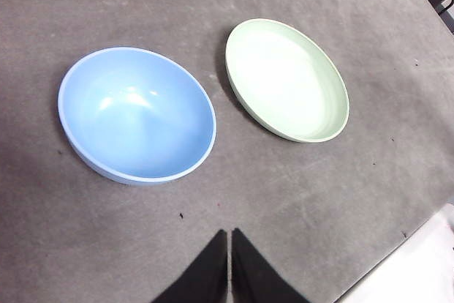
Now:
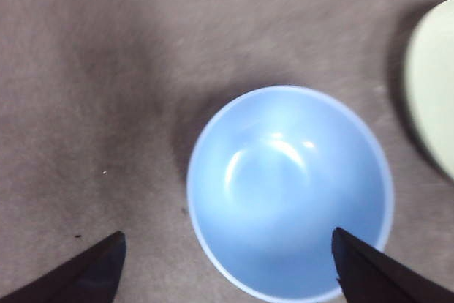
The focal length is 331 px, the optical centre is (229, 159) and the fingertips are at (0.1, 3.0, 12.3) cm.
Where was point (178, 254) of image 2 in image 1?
[56, 185]
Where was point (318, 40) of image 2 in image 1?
[164, 43]
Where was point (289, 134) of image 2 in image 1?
[141, 86]
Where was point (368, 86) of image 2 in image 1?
[204, 74]
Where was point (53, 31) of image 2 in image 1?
out of view
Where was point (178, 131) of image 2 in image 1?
[52, 94]
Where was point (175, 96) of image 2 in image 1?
[50, 71]
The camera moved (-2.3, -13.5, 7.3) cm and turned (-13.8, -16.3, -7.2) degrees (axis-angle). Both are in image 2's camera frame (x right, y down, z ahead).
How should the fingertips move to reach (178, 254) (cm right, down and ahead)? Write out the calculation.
Same point in image 1: (56, 185)
Lens distortion: small
With the camera's turn undone = (56, 185) rotated by (13.8, 16.3, 7.2) degrees = (164, 91)
Shift in y = 91 - 254 = -163 px
Pixels from centre = 91 - 159 = -68 px
Depth = (focal length × move down - pixels from centre × move ahead) / shift = (331 × (-13.5) - (-68) × 7.3) / (-163) = (-4468.5 - (-496.4)) / (-163) = -3972.1 / (-163) = 24.4 cm
Right of the camera = (x - centre x) × depth / focal length = (178 - 229) × 24.4 / 331 = -3.8 cm
Down from the camera = (y - centre y) × depth / focal length = (254 - 159) × 24.4 / 331 = 7.0 cm
Offset = (right, down, depth) - fingertips = (-3.8, 7.0, 24.4) - (0.1, 3.0, 12.3) = (-3.9, 4.0, 12.1) cm
Between the fingers? no
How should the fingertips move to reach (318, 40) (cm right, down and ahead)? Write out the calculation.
Same point in image 1: (164, 43)
Lens distortion: small
With the camera's turn undone = (164, 43) rotated by (13.8, 16.3, 7.2) degrees = (279, -58)
Shift in y = -58 - 40 = -98 px
Pixels from centre = -58 - 159 = -217 px
Depth = (focal length × move down - pixels from centre × move ahead) / shift = (331 × (-13.5) - (-217) × 7.3) / (-98) = (-4468.5 - (-1584.1)) / (-98) = -2884.4 / (-98) = 29.4 cm
Right of the camera ≈ 7.8 cm
Down from the camera ≈ -10.5 cm
Offset = (right, down, depth) - fingertips = (7.8, -10.5, 29.4) - (0.1, 3.0, 12.3) = (7.7, -13.5, 17.1) cm
Between the fingers? no
